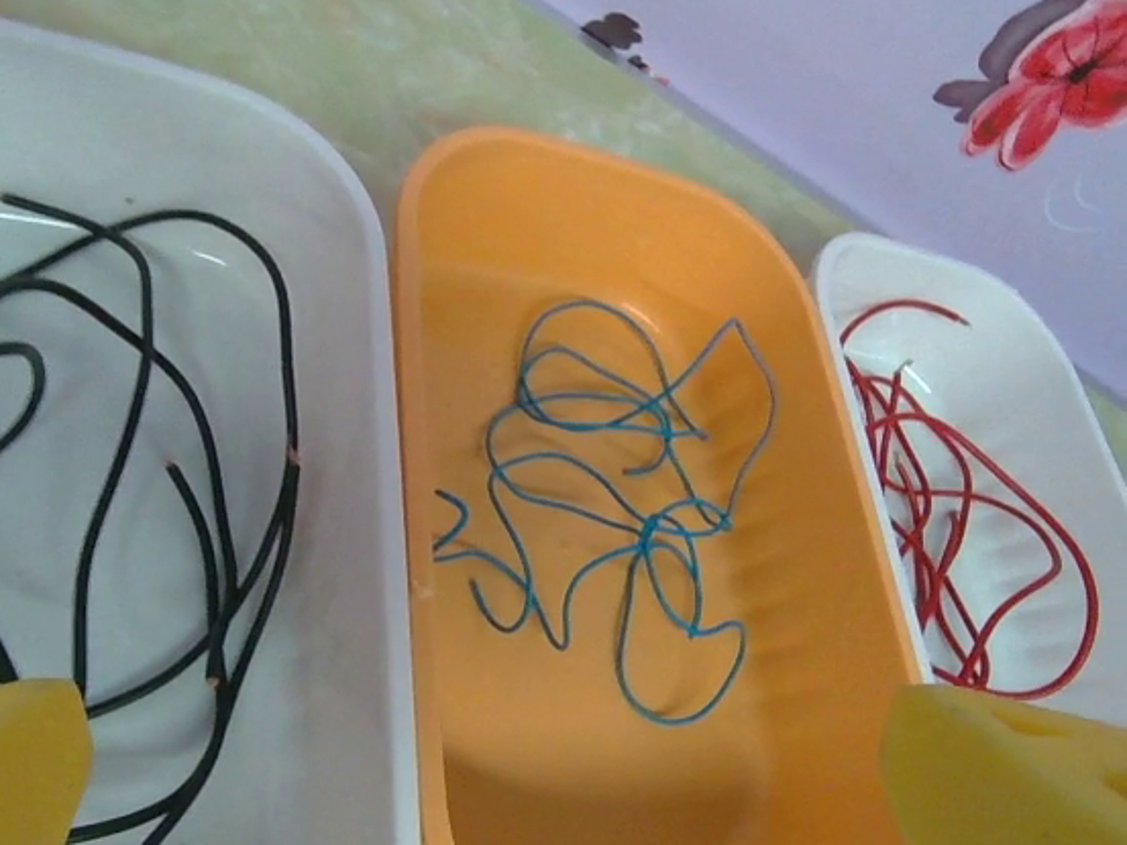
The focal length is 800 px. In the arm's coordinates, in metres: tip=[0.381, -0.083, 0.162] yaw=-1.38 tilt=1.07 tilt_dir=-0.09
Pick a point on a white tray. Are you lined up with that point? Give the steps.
White tray: at (357, 212)
Spot straight below the gripper: (238, 768)
Gap right in the picture ≈ -0.002 m
Gap up in the picture ≈ 0.136 m
Picture right, in the arm's axes = (cos(yaw), sin(yaw)) = (cos(-1.38), sin(-1.38)) = (0.190, -0.982)
Picture up, in the arm's axes = (-sin(yaw), cos(yaw)) = (0.982, 0.190)
Move = gap right * picture right + gap up * picture up = -0.002 * (0.190, -0.982) + 0.136 * (0.982, 0.190) = (0.133, 0.028) m
New position = tip + move = (0.381, -0.083) + (0.133, 0.028) = (0.514, -0.055) m
Length of the move = sqrt(0.133^2 + 0.028^2) = 0.136 m
Lined up (within 0.02 m)? 0.136 >= 0.02, so no
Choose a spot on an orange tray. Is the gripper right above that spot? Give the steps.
Orange tray: at (679, 202)
Spot straight below the gripper: (238, 768)
Gap right in the picture ≈ 0.117 m
Gap up in the picture ≈ 0.192 m
Picture right, in the arm's axes = (cos(yaw), sin(yaw)) = (cos(-1.38), sin(-1.38)) = (0.190, -0.982)
Picture up, in the arm's axes = (-sin(yaw), cos(yaw)) = (0.982, 0.190)
Move = gap right * picture right + gap up * picture up = 0.117 * (0.190, -0.982) + 0.192 * (0.982, 0.190) = (0.211, -0.078) m
New position = tip + move = (0.381, -0.083) + (0.211, -0.078) = (0.592, -0.161) m
Length of the move = sqrt(0.211^2 + (-0.078)^2) = 0.225 m
Lined up (within 0.02 m)? 0.225 >= 0.02, so no
